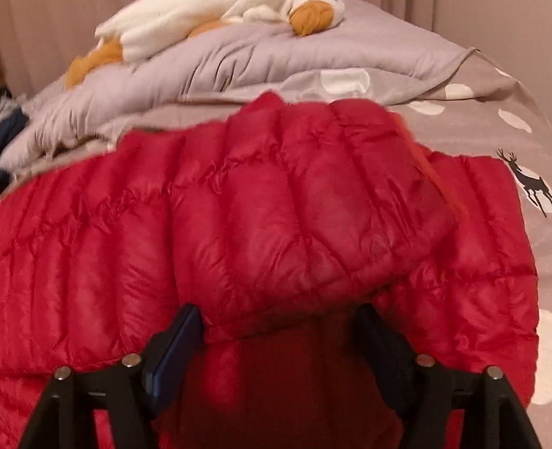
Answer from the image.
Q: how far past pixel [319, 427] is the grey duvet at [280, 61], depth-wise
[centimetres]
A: 22.2 cm
